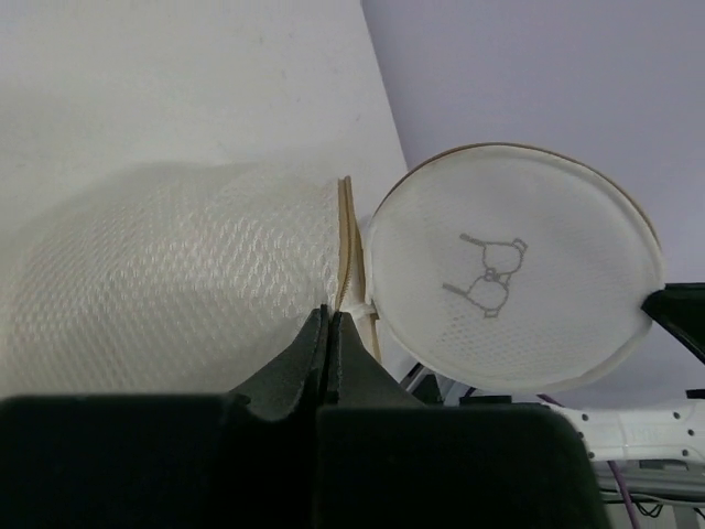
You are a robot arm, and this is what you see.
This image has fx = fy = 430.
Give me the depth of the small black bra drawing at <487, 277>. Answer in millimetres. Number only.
224

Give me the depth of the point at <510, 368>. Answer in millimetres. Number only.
231

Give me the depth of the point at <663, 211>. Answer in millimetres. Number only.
571

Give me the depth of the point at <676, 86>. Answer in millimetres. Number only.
535

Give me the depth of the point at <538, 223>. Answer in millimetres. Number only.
208

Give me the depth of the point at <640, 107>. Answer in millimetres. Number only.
557

